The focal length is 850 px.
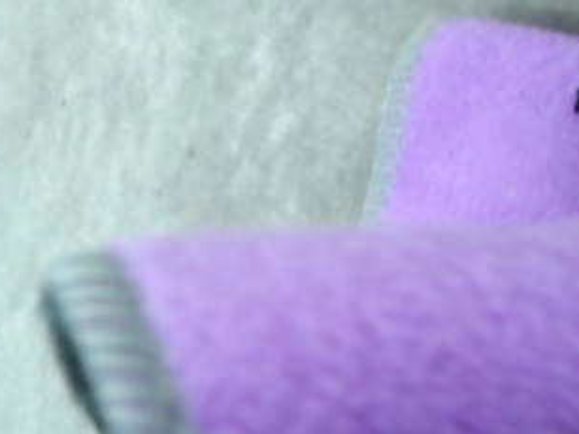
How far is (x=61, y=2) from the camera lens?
38.5 centimetres

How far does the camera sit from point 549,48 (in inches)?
5.89

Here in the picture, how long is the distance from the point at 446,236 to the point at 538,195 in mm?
39

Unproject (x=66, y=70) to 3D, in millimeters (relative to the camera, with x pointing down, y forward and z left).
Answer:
(-61, 362, 94)

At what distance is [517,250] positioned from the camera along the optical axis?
11.2 cm

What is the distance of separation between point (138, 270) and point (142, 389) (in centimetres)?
1.7

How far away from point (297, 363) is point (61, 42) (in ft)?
1.016

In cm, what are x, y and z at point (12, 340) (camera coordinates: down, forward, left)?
(4.9, 33.4, 11.0)

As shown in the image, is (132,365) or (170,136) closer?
(132,365)

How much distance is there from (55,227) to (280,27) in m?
0.132

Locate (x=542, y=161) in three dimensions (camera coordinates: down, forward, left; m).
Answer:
(-0.009, 0.146, -0.042)

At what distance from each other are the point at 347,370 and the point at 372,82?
132 mm

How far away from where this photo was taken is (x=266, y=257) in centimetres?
10.7

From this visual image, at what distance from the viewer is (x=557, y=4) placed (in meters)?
0.181

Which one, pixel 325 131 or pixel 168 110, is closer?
pixel 325 131

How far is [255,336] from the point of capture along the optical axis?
0.314 feet

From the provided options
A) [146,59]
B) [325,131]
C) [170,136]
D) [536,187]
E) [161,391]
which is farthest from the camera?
[146,59]

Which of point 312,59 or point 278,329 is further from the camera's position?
point 312,59

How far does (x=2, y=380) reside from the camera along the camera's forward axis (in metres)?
0.332

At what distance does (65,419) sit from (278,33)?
0.484ft

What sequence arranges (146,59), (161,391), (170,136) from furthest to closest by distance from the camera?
(146,59) → (170,136) → (161,391)

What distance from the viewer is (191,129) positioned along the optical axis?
275mm

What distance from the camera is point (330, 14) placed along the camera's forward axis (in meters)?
0.237
